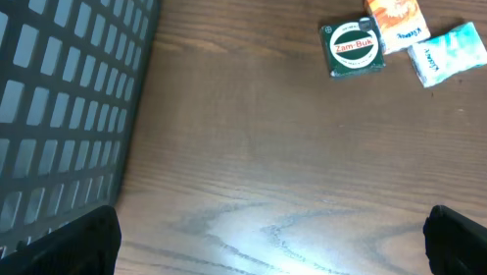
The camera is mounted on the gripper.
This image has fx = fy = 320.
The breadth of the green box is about seven centimetres.
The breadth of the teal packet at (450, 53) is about five centimetres.
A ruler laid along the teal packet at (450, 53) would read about eight centimetres.
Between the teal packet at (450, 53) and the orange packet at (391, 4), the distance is nine centimetres.
